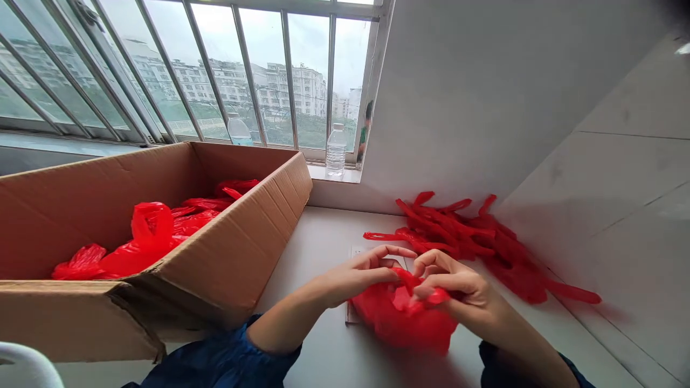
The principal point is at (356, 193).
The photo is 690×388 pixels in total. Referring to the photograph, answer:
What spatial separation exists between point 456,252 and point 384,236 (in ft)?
0.674

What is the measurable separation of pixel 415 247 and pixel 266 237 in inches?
14.12

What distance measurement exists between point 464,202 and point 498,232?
156 mm

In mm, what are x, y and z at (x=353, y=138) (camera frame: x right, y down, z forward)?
(-12, -317, 733)

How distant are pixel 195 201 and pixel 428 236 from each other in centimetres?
68.7

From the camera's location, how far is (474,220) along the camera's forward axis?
61.7 cm

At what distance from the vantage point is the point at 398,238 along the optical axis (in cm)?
48.8

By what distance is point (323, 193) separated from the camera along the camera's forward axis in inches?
24.51

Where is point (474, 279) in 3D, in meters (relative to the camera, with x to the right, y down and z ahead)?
(0.127, 0.122, 0.181)

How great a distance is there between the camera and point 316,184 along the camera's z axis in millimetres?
611

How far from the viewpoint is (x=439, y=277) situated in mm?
192

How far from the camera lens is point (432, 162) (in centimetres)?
61.6

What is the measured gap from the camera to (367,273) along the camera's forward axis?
20.2 centimetres

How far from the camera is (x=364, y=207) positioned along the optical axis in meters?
0.642

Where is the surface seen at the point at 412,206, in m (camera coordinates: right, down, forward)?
(0.206, 0.063, 0.622)

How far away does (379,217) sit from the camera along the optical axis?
63.5cm

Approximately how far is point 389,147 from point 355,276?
1.813 ft
